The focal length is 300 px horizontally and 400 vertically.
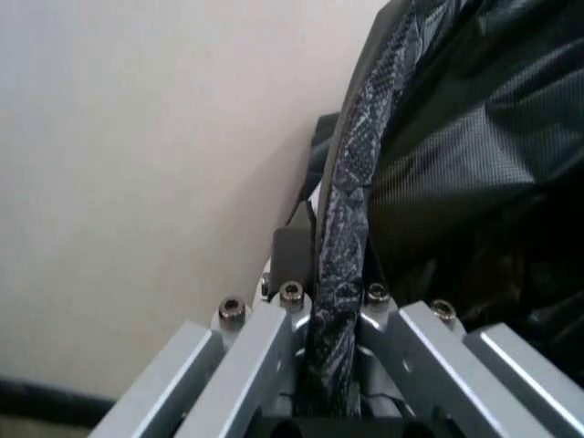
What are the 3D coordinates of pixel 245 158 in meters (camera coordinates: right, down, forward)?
(-0.055, -0.060, 0.370)

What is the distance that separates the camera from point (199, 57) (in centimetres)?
32.8

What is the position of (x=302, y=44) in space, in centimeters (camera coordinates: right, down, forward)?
(1.4, -15.4, 33.8)

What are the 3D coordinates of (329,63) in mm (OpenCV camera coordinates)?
(47, -141, 348)

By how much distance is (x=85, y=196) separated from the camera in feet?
1.174

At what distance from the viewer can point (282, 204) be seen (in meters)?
0.397

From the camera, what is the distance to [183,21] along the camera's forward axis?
12.39 inches

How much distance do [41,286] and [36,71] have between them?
0.206m

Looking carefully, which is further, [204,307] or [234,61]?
[204,307]

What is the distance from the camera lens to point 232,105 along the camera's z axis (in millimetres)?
348

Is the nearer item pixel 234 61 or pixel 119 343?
pixel 234 61

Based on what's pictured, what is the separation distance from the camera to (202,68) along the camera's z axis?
0.332 meters

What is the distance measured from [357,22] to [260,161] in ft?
0.546

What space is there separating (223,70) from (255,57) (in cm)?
3.8

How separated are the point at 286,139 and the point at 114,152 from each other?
8.10 inches

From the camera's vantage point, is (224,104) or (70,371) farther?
(70,371)

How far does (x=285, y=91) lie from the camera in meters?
0.351

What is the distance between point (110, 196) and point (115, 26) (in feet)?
0.480

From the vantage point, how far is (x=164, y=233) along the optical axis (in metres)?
0.387

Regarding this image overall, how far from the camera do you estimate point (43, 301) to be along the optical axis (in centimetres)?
39.2

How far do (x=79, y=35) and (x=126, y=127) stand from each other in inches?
3.12
